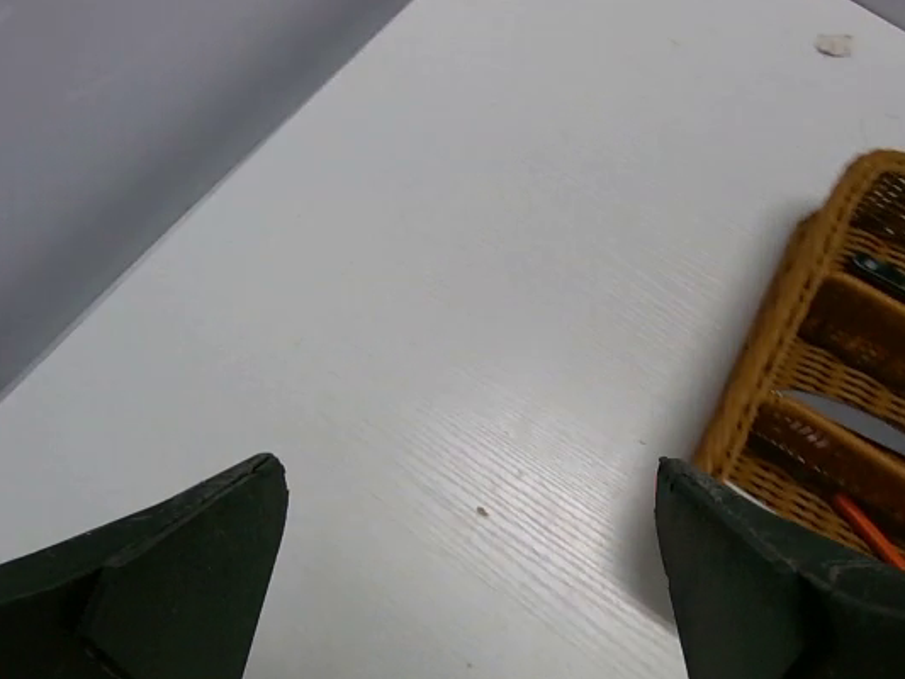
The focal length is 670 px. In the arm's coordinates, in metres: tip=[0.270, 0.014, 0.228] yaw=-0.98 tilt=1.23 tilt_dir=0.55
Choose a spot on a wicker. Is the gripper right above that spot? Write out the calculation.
Wicker: at (831, 338)
Going straight down, the gripper lands at: (430, 566)
Gap right in the image ≈ 0.232 m
Gap up in the image ≈ 0.132 m
Image right, in the arm's axes = (cos(yaw), sin(yaw)) = (cos(-0.98), sin(-0.98)) = (0.557, -0.830)
Image up, in the arm's axes = (-sin(yaw), cos(yaw)) = (0.830, 0.557)
Move = gap right × image right + gap up × image up = 0.232 × (0.557, -0.830) + 0.132 × (0.830, 0.557) = (0.239, -0.119) m
Goal = tip + move = (0.270, 0.014) + (0.239, -0.119) = (0.509, -0.105) m
Length of the move = √(0.239² + (-0.119)²) = 0.267 m
Lined up (within 0.02 m)? 0.267 ≥ 0.02, so no
